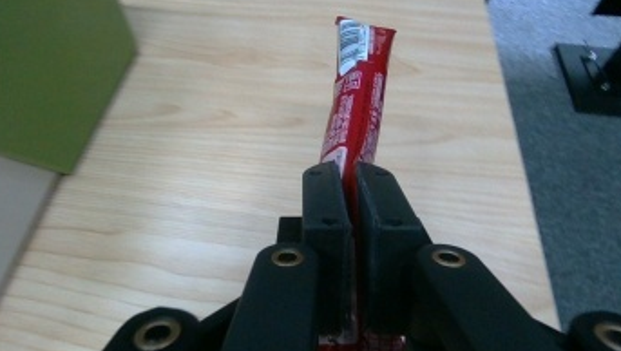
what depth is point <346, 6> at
34.2 centimetres
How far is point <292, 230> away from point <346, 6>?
29.6 centimetres
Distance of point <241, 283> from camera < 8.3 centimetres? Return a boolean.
false
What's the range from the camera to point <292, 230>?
9.6 centimetres
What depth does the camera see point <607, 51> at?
132.0 centimetres
